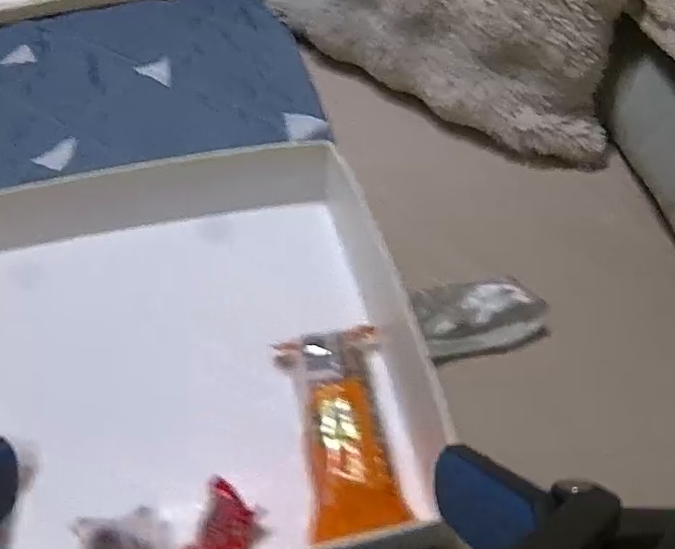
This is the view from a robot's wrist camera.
How far back from the lens is the spot at pixel (26,474)?
1. 68.4 centimetres
2. 32.6 centimetres
2
How far back from the lens is the spot at pixel (184,32)?
1. 29.7 centimetres
2. 62.0 centimetres
2
How far back from the lens is the spot at pixel (448,175)?
1. 54.6 centimetres
2. 25.8 centimetres
1
How far back from the lens is the spot at pixel (643,246)?
1. 88.3 centimetres
2. 51.9 centimetres
2
How far back from the lens is the white box at (344,212)?
1. 22.3 centimetres
2. 91.2 centimetres
3. 45.1 centimetres
4. 184.2 centimetres
3
How far back from the lens is the spot at pixel (54,455)?
1. 33.6 centimetres
2. 17.4 centimetres
1
Estimate how far from the lens the spot at pixel (319,309) is.
1. 5.5 centimetres
2. 42.4 centimetres
3. 10.8 centimetres
4. 21.4 centimetres
2
What distance separates the spot at pixel (344,467) from the camera?
1. 69.6 centimetres
2. 6.7 centimetres
3. 31.9 centimetres
4. 14.6 centimetres
3
